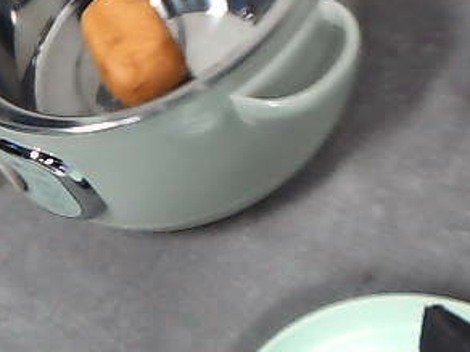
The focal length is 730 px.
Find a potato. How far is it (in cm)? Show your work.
Location: (136, 47)
Endpoints: (95, 63), (167, 27)
Size in the image = √((167 - 95)² + (63 - 27)²) = 80 px
Physical size ≈ 4.8 cm
Depth = focal length · physical size / size in the image = 730 · 4.8 / 80 = 43.8 cm
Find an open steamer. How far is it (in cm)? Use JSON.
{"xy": [173, 167], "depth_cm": 37.7}
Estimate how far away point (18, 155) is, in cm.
38.9
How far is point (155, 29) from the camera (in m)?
0.426
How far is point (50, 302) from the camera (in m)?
0.469
